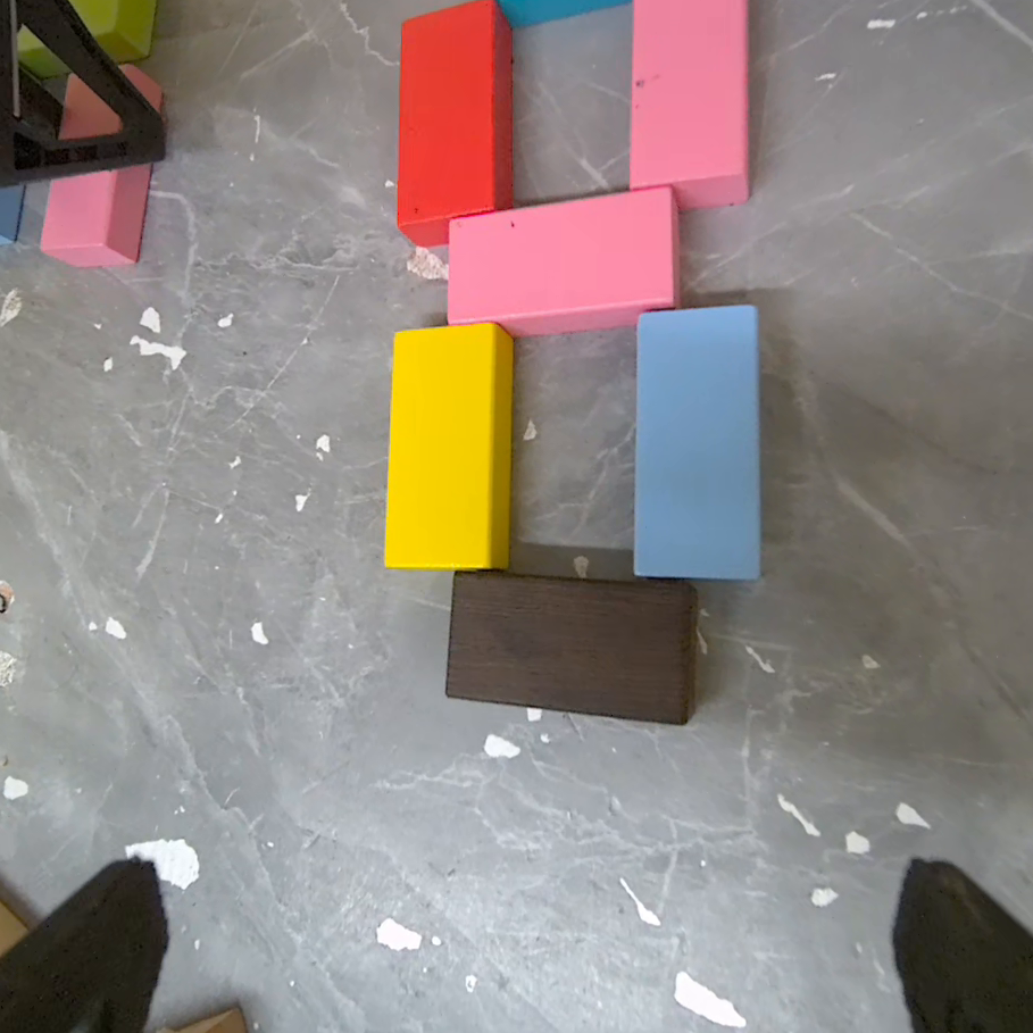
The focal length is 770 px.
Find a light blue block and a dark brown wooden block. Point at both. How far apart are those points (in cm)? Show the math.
Light blue block: at (697, 450), depth ≈ 17.9 cm
Dark brown wooden block: at (560, 644), depth ≈ 18.3 cm
Offset in the image plane ≈ 5.3 cm
Depth offset = 18.3 - 17.9 = 0.4 cm
Total distance = sqrt(offset in the image plane^2 + depth offset^2) = sqrt(5.3^2 + 0.4^2) = 5.3 cm
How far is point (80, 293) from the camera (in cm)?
26.7
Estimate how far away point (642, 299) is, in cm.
18.9
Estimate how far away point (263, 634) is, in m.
0.225
